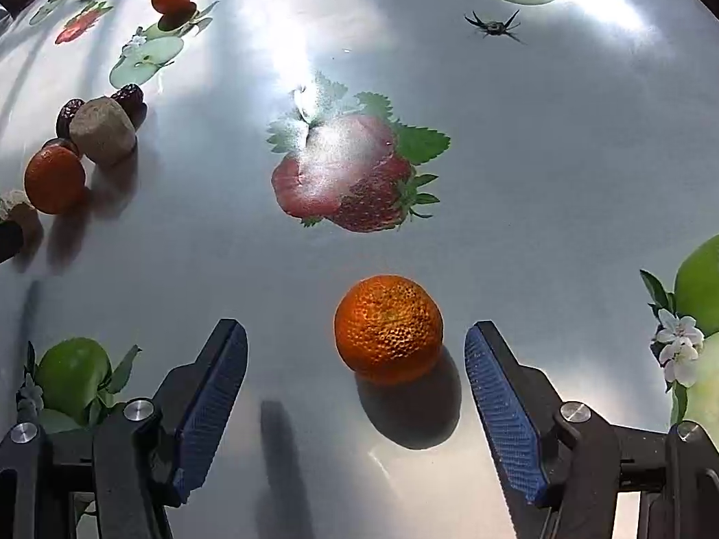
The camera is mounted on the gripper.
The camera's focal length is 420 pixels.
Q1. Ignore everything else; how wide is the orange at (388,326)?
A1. Around 2.9 centimetres, I'd say.

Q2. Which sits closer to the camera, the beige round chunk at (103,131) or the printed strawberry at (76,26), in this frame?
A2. The nearer one is the beige round chunk.

